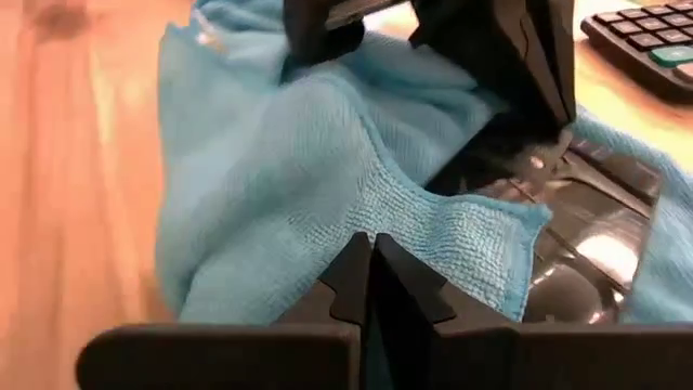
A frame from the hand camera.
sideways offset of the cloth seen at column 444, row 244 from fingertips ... right by 0.020 m
